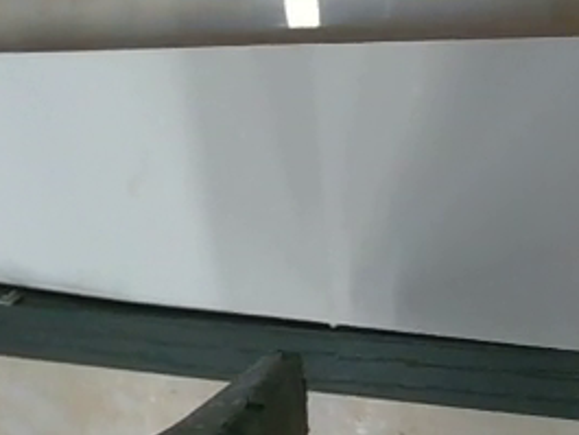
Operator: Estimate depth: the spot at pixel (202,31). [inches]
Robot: approximately 6.7 in
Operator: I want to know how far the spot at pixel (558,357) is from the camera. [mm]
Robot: approximately 158 mm
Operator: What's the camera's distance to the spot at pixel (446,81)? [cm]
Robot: approximately 14.5 cm
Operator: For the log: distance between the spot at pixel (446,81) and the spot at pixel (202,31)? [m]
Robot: approximately 0.047 m
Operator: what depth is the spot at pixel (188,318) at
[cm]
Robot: approximately 19.6 cm
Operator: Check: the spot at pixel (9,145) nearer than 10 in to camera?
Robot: yes
